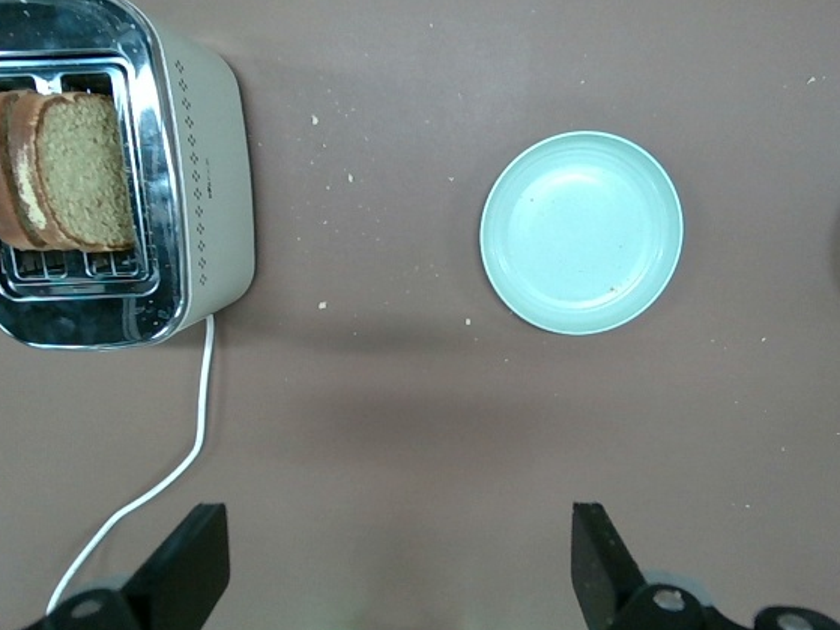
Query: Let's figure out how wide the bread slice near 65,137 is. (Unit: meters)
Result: Around 0.072 m, I'd say.
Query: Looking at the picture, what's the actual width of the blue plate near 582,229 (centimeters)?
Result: Best guess: 19.7 cm.
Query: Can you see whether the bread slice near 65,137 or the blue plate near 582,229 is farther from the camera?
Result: My answer is the blue plate.
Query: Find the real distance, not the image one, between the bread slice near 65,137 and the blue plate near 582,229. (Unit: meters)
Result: It's about 0.438 m.
